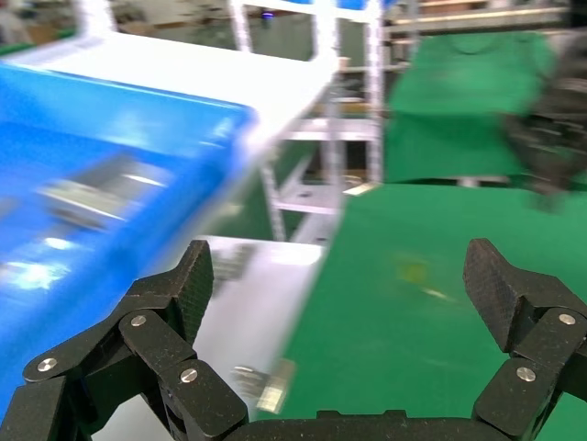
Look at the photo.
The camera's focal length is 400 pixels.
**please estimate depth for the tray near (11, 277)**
28.9 cm.

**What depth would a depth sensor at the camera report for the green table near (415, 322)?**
57.7 cm.

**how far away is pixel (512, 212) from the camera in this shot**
76.8 cm.

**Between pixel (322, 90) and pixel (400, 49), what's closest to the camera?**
Pixel (322, 90).

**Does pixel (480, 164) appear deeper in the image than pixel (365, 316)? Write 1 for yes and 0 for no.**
1

